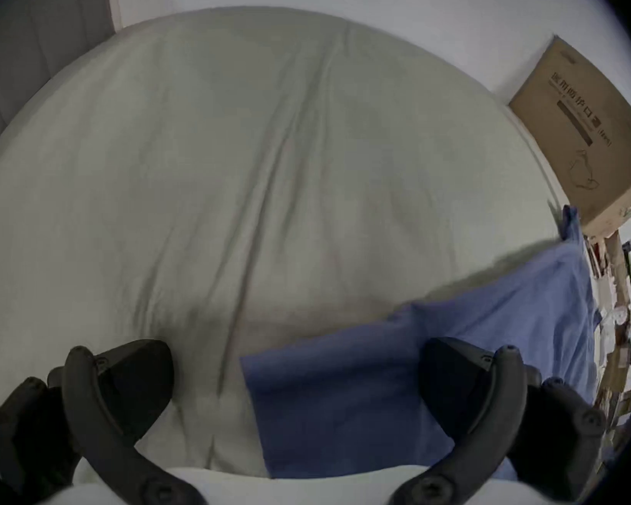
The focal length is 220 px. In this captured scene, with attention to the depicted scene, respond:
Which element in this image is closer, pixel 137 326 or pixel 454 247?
pixel 137 326

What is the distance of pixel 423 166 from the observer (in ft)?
0.408

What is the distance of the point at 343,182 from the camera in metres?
0.101

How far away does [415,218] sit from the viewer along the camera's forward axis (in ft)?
0.342

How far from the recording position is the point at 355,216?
0.095 m

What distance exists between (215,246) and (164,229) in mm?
24

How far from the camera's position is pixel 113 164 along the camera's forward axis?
0.075 m

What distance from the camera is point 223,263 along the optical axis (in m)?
0.074

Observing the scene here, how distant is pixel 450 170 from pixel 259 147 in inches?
5.15

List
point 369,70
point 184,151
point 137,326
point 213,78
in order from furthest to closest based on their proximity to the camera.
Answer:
1. point 369,70
2. point 213,78
3. point 184,151
4. point 137,326

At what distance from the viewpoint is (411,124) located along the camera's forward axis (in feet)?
0.473

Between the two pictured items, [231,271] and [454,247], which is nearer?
[231,271]

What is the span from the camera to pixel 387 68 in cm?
19.8

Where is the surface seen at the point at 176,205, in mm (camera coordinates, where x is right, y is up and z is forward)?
(-57, 19, 77)

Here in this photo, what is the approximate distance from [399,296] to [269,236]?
59mm

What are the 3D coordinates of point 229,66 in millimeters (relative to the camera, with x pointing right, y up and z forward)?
(-69, 156, 128)

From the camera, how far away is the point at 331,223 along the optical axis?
0.298ft

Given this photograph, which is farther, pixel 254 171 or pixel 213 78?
pixel 213 78

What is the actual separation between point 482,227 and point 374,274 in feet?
0.321

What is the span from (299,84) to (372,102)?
0.059 metres

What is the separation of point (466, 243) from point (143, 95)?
24.2 cm

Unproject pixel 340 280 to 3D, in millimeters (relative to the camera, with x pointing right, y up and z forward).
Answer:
(10, -11, 82)

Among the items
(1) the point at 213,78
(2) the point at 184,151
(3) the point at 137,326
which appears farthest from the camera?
(1) the point at 213,78
